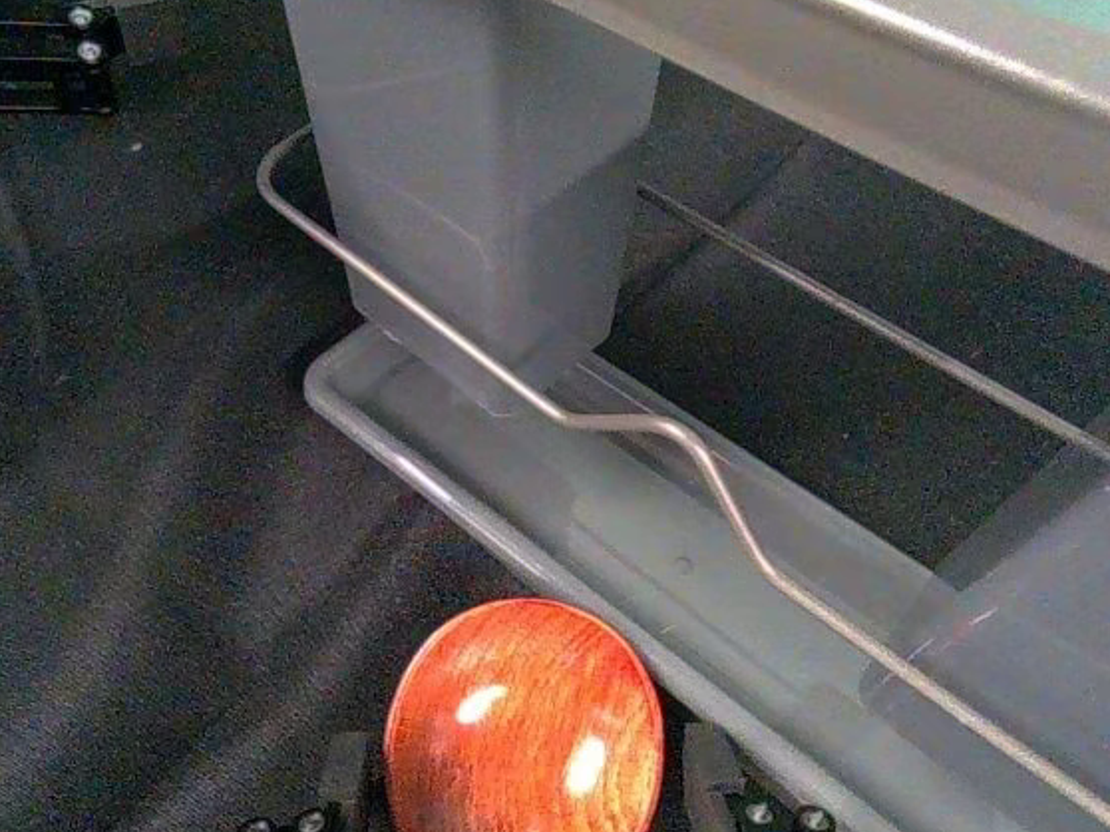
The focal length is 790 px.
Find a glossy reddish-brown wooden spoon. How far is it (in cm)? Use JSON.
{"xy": [522, 747], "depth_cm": 17.1}
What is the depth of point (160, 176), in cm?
29.5
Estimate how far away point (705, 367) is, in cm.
24.7
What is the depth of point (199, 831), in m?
0.183
